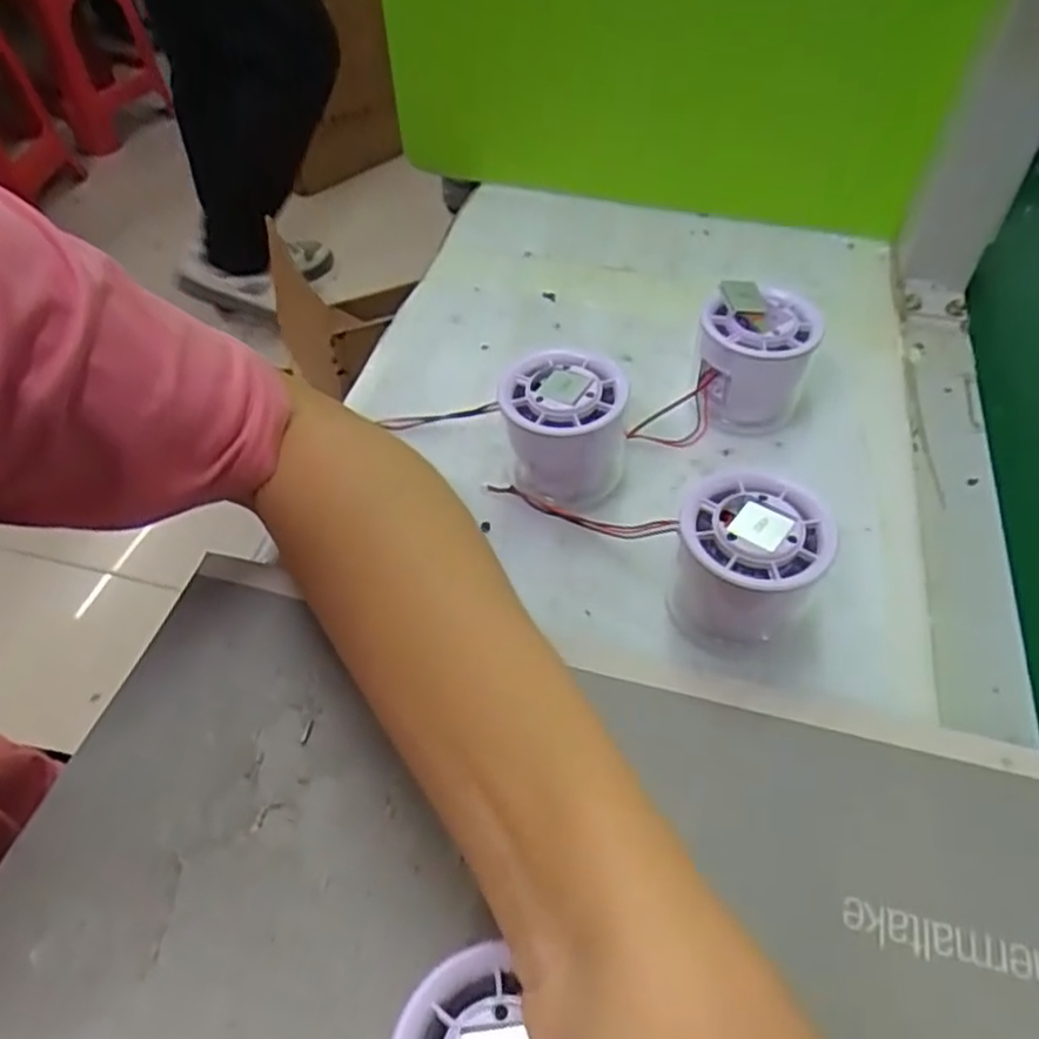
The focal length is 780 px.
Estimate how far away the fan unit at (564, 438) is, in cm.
36.7
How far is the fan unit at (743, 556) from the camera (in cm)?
31.6
